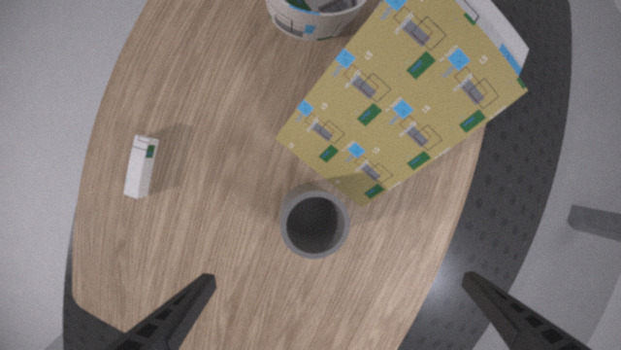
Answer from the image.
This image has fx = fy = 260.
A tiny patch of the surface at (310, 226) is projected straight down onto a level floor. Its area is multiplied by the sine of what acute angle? 90 degrees
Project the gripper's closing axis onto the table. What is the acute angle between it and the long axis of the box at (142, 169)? 74 degrees
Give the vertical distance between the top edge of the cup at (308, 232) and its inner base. 5 cm
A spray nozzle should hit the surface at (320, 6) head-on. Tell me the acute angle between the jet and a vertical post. 0 degrees
